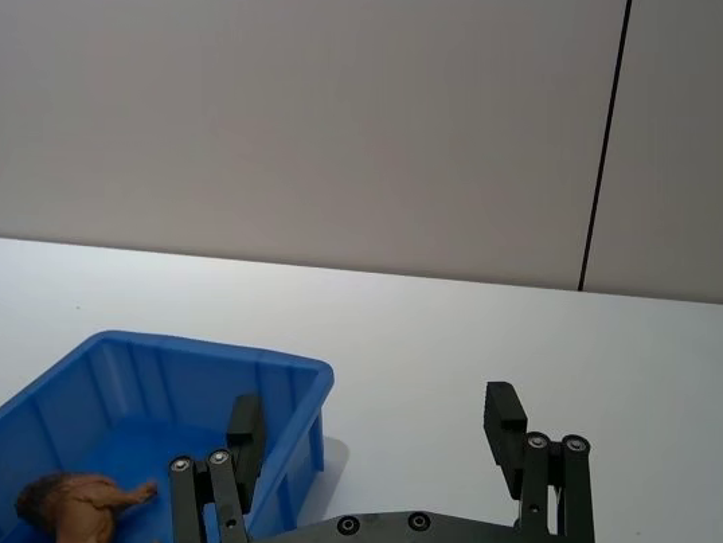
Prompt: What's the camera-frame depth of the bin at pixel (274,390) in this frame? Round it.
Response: From the viewpoint of this photo, the bin at pixel (274,390) is 0.35m away.

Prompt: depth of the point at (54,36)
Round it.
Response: The image puts the point at (54,36) at a depth of 0.57m.

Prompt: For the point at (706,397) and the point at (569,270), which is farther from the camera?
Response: Measured from the camera, the farther of the point at (706,397) and the point at (569,270) is the point at (569,270).

